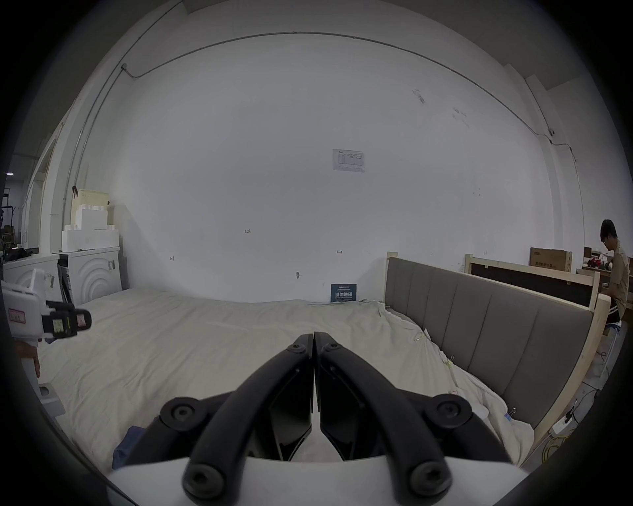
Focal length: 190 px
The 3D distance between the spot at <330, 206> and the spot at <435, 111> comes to 1.427m.
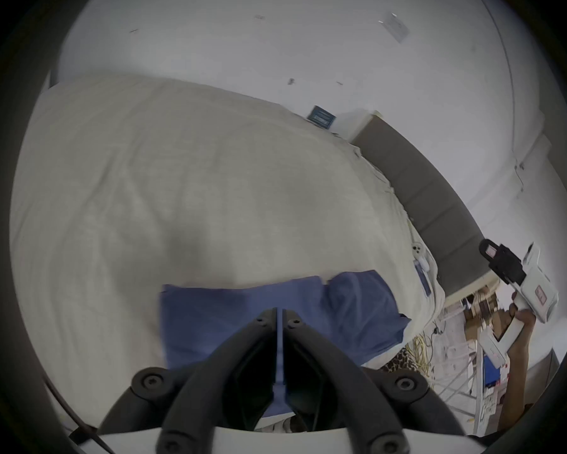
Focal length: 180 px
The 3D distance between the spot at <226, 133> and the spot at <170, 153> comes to 0.182m.
